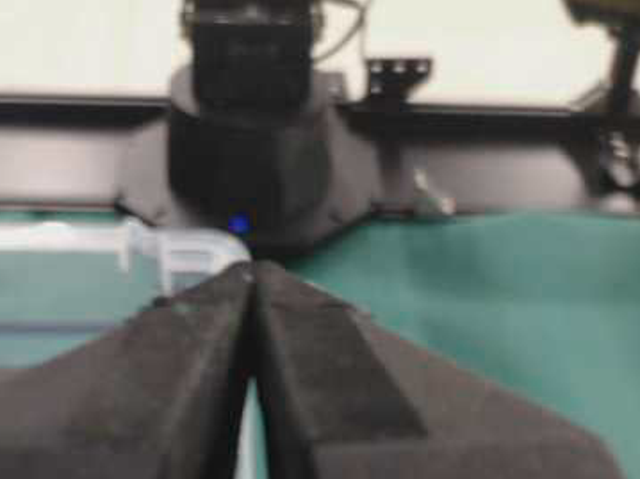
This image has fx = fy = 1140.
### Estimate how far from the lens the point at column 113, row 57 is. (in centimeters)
227.3 cm

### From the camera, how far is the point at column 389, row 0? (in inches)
103.5 in

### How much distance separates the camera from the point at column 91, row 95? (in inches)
35.8 in

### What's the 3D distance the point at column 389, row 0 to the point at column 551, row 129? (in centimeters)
175.6 cm

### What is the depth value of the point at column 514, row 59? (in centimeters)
243.7 cm

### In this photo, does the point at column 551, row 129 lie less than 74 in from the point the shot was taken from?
Yes

